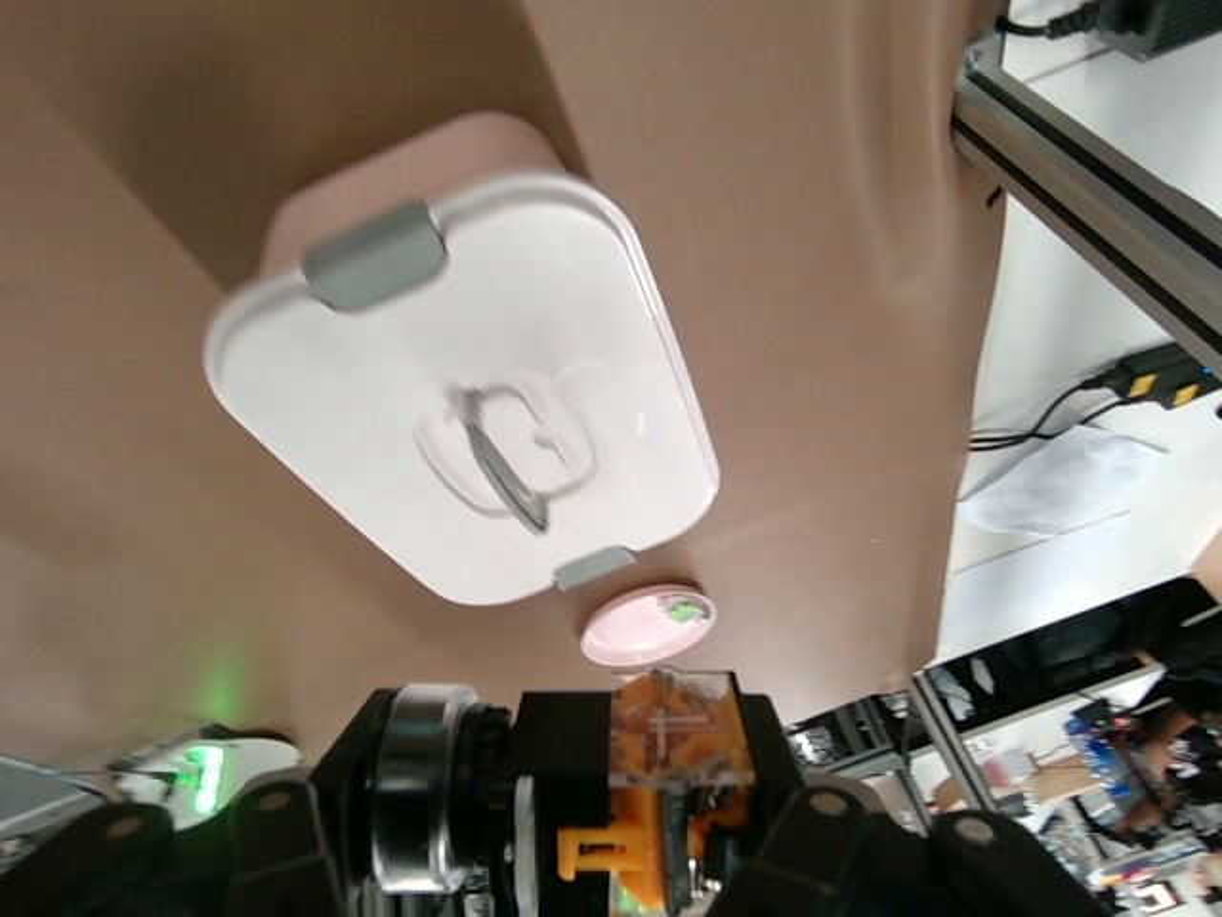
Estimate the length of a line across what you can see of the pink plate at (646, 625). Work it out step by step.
True span ~ 18.5 cm
Opposite edges: (581, 647), (711, 604)
Apparent span = sqrt((711 - 581)**2 + (647 - 604)**2) = 137 px
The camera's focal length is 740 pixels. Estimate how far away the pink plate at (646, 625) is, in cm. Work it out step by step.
Distance = focal length * true span / apparent span = 740 * 18.5 / 137 = 99.9 cm
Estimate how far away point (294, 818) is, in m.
0.107
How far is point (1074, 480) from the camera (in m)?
1.005
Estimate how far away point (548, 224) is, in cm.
35.4
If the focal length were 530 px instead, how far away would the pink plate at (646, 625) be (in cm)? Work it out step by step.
Distance = focal length * true span / apparent span = 530 * 18.5 / 137 = 71.6 cm
